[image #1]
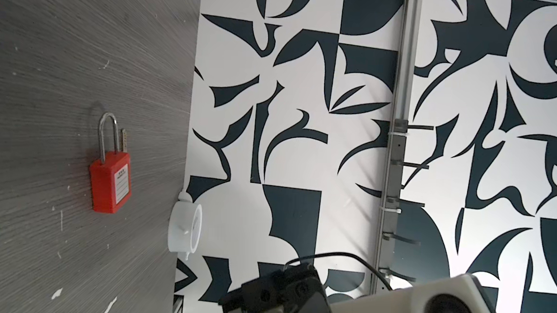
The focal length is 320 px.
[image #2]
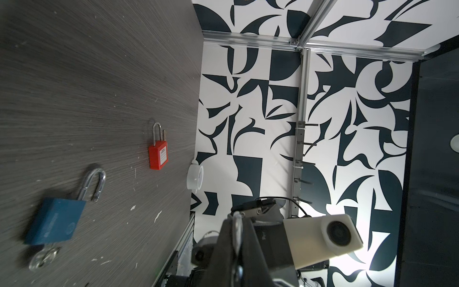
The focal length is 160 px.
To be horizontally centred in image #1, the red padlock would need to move right.
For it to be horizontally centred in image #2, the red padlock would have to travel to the right.
